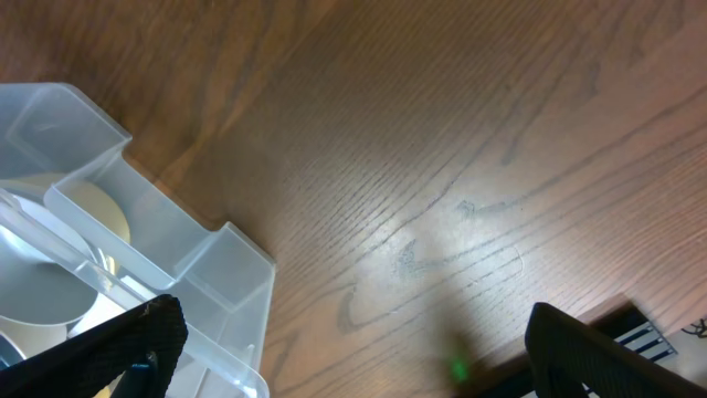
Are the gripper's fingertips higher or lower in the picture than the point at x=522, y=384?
Higher.
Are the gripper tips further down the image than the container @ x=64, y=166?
Yes.
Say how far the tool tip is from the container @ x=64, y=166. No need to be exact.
0.32 meters.
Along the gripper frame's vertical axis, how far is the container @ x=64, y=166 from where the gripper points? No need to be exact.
0.03 meters down.
